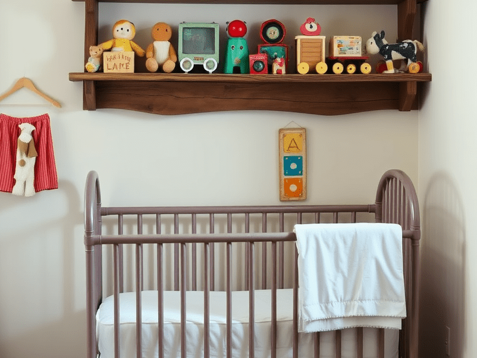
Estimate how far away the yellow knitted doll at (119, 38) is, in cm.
297.1
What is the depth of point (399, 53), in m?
3.018
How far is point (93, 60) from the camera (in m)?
2.914
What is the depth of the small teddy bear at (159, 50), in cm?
298.6
